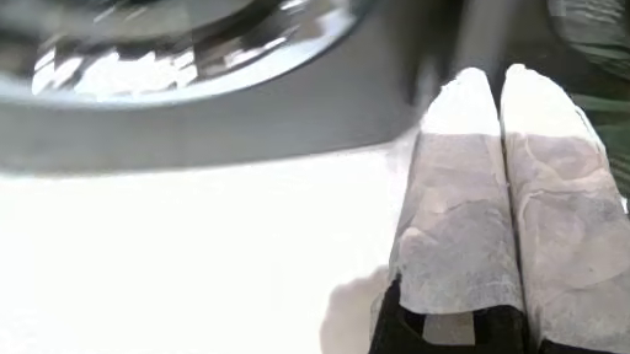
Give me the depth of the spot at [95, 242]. It's 1.30 m away.
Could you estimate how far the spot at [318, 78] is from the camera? I'd say 1.03 m.
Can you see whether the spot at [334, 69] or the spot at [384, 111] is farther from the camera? The spot at [384, 111], by depth.
